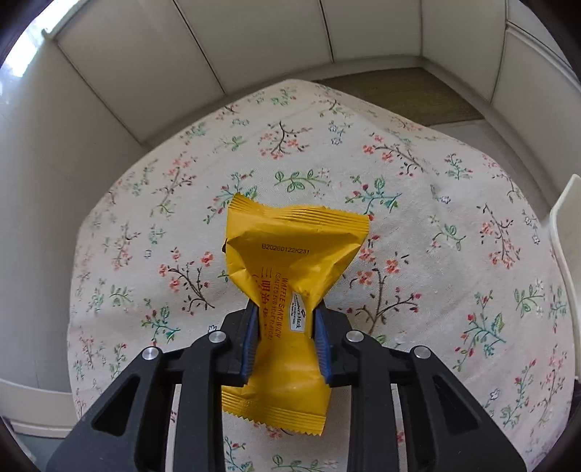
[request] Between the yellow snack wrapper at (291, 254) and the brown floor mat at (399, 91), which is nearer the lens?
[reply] The yellow snack wrapper.
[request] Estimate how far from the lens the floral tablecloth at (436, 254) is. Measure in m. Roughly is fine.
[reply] 0.12 metres.
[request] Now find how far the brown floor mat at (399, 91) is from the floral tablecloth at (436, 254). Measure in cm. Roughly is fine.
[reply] 75 centimetres.
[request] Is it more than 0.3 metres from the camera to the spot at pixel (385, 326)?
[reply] No.
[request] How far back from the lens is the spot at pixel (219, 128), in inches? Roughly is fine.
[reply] 9 inches.
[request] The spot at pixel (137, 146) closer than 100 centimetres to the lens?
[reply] Yes.
